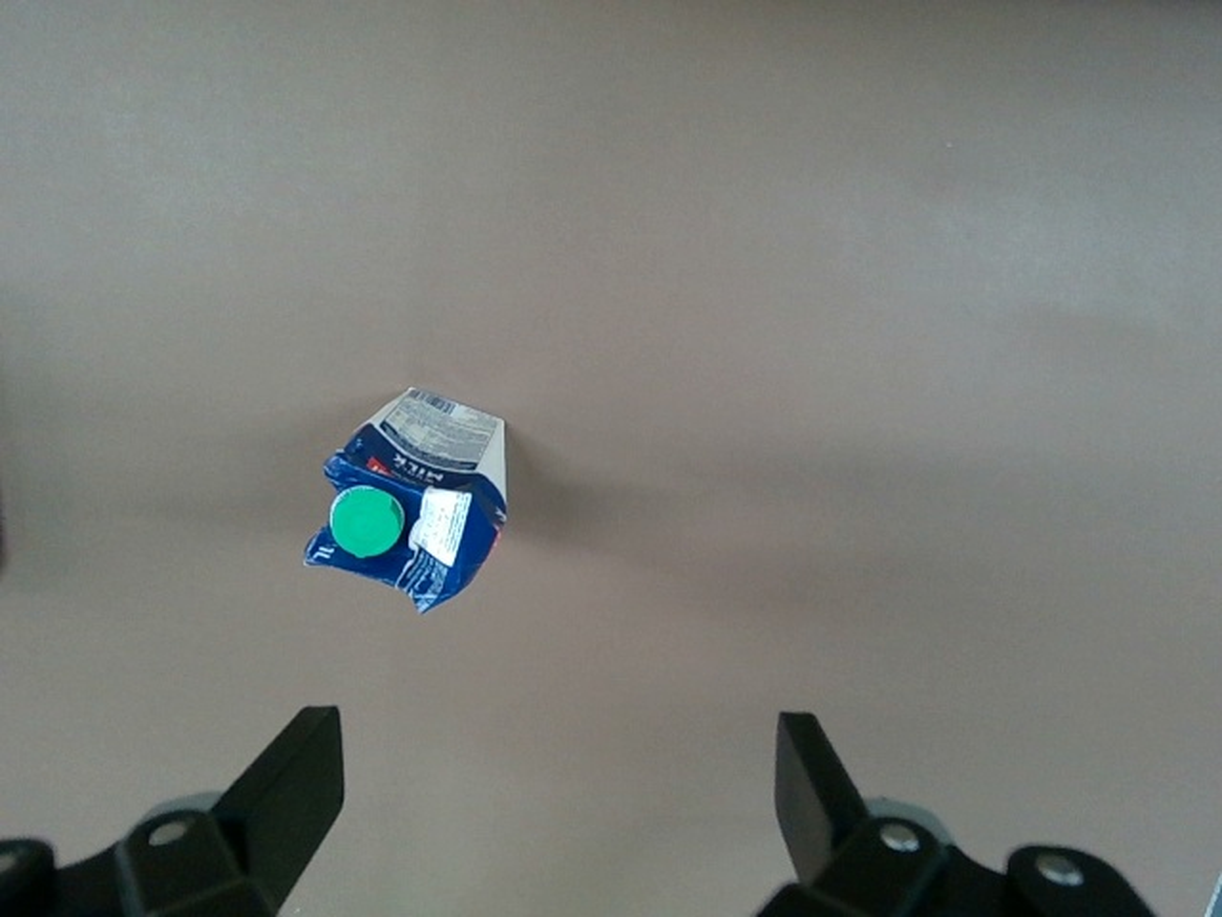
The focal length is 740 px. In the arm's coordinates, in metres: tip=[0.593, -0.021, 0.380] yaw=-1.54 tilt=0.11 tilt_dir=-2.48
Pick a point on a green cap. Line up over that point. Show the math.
Green cap: at (367, 516)
Going straight down, the gripper lands at: (562, 439)
Gap right in the image ≈ -0.091 m
Gap up in the image ≈ -0.001 m
Image right, in the arm's axes = (cos(yaw), sin(yaw)) = (cos(-1.54), sin(-1.54)) = (0.031, -1.000)
Image up, in the arm's axes = (-sin(yaw), cos(yaw)) = (1.000, 0.031)
Move = gap right · image right + gap up · image up = -0.091 · (0.031, -1.000) + (-0.001) · (1.000, 0.031) = (-0.004, 0.091) m
Goal = tip + move = (0.593, -0.021) + (-0.004, 0.091) = (0.589, 0.070) m
Distance to move = √((-0.004)² + 0.091²) = 0.091 m
Lined up before the move (within 0.02 m)? 0.091 ≥ 0.02, so no
